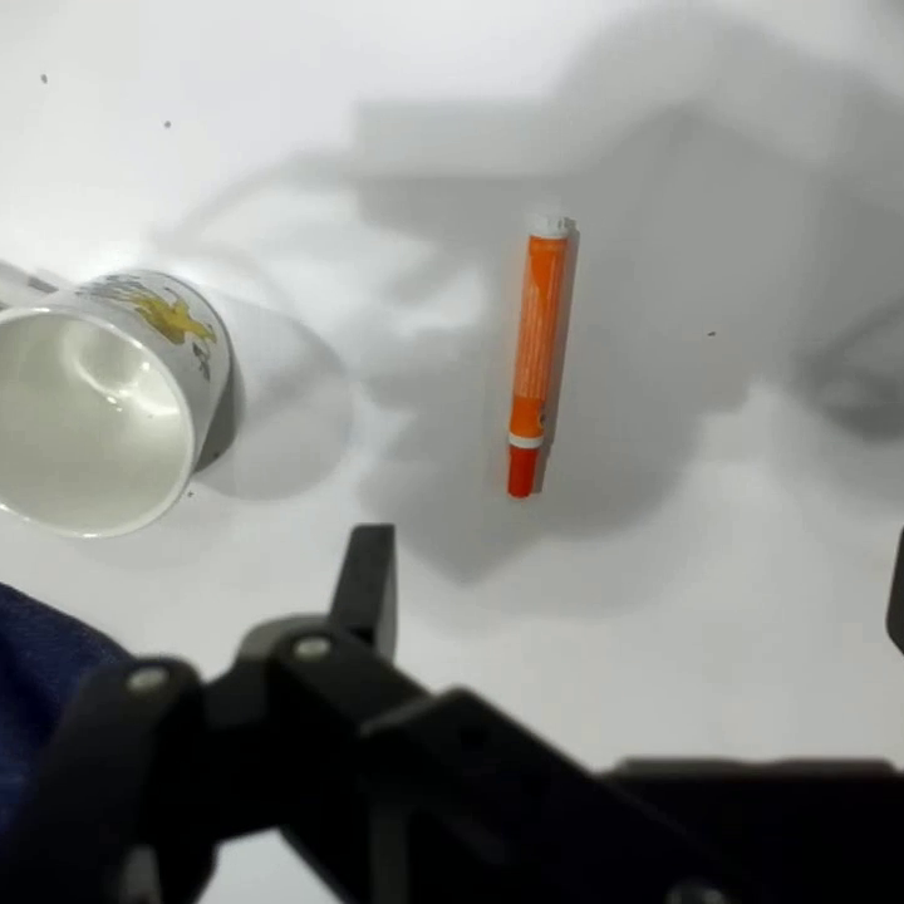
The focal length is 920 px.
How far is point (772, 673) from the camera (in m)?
0.49
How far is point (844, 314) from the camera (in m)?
0.41
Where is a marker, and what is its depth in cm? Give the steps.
Location: (540, 339)
Edge pixels: (513, 496), (553, 216)
Apparent span = √((553 − 513)² + (496 − 216)²) = 283 px
Physical span ≈ 12.8 cm
Depth = focal length × physical span / apparent span = 920 × 12.8 / 283 = 41.6 cm
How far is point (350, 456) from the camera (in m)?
0.44
